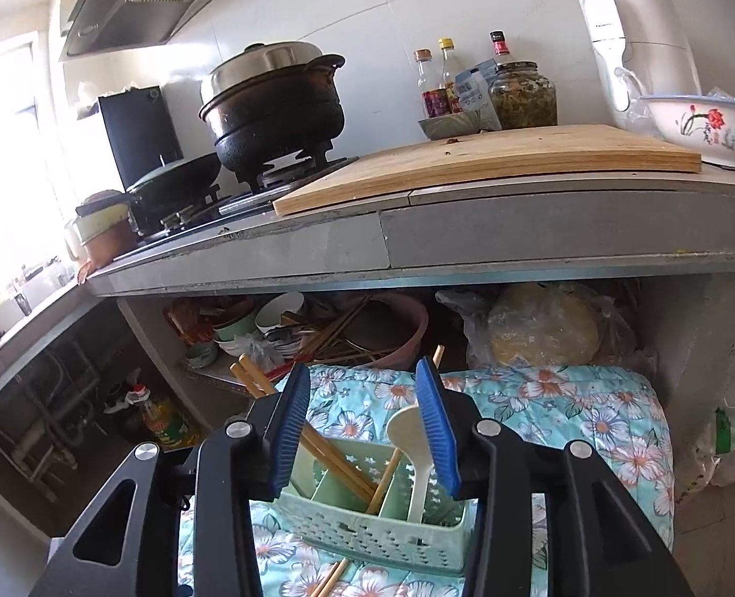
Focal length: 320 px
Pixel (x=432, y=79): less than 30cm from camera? No.
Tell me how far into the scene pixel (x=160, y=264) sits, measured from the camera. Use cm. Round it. Approximately 48cm.
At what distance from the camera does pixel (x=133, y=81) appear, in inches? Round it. 37in from the camera.
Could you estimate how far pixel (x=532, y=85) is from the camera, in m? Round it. The depth is 0.40m.
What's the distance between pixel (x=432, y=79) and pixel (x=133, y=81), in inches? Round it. My estimate is 55in.
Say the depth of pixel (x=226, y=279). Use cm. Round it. Around 42cm.
